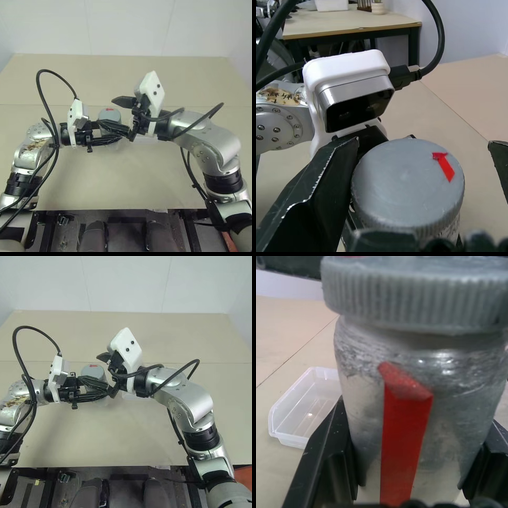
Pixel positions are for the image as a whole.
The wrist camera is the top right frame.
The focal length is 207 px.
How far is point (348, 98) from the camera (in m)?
0.108
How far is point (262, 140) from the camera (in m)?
0.189
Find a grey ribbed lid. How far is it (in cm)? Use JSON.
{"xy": [408, 183], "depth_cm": 8.2}
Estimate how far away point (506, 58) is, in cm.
78.8
